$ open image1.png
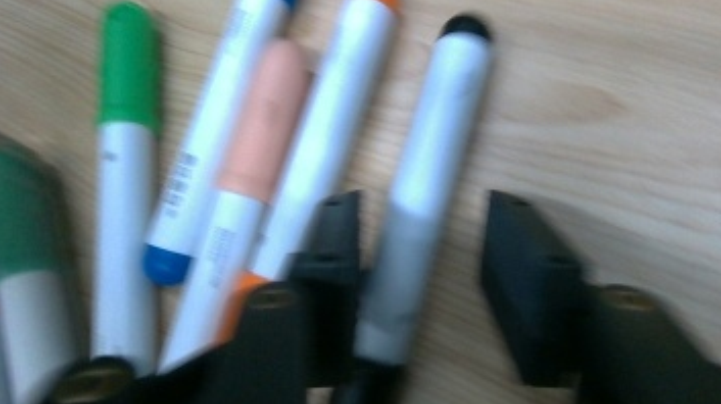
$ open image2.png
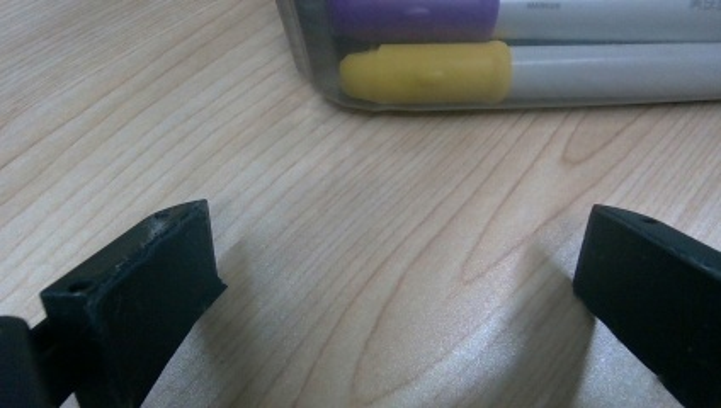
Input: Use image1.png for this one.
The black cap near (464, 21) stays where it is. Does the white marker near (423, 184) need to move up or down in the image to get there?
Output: Up.
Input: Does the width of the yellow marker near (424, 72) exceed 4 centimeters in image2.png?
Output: No.
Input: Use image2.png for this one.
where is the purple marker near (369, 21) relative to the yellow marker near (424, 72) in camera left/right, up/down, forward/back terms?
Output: 1.5 centimeters left; 1.0 centimeters up; 1.0 centimeters back.
